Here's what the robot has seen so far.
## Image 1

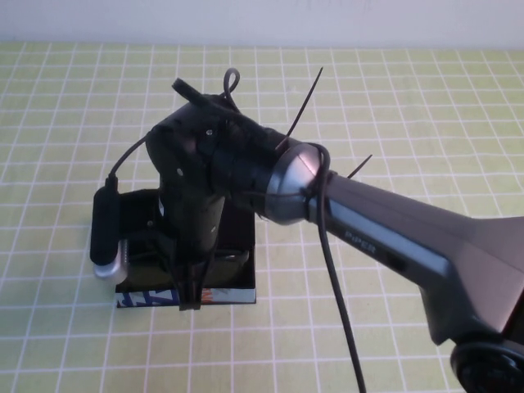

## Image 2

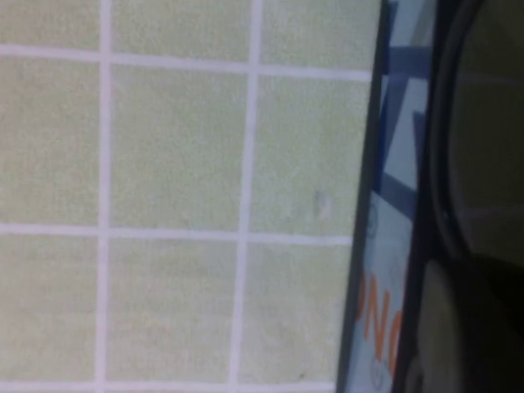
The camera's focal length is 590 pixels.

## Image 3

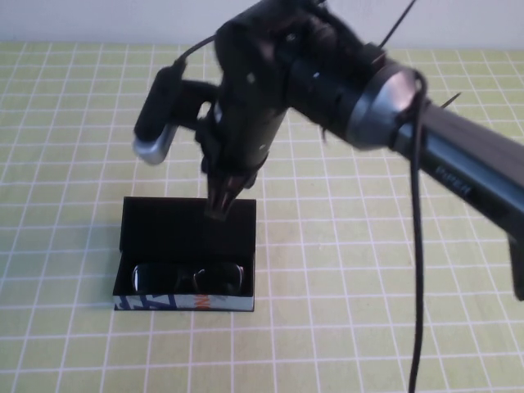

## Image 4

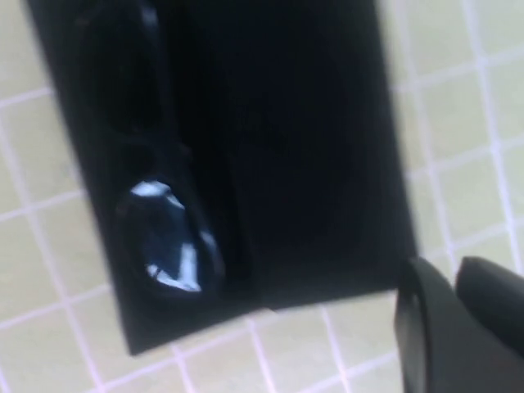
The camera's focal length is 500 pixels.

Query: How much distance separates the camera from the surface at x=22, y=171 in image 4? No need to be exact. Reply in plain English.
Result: Close to 224 mm.
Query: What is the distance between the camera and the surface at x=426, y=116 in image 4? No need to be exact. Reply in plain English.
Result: 298 mm or so.
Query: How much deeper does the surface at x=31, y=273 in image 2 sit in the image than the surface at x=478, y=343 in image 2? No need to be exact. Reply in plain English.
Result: Depth difference is 90 mm.
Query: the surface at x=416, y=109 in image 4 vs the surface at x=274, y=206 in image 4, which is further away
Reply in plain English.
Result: It's the surface at x=416, y=109 in image 4.
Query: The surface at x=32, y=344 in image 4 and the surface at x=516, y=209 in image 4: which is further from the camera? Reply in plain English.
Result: The surface at x=516, y=209 in image 4 is the farther one.
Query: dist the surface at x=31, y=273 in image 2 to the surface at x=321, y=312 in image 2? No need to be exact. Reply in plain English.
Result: Close to 85 mm.
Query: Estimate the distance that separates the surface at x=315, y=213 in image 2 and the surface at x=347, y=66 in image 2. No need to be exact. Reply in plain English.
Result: Estimated: 43 mm.
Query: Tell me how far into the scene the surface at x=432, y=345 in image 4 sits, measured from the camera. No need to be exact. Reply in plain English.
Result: It's 73 mm away.
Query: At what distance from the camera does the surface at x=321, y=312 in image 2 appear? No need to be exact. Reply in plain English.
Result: Close to 181 mm.
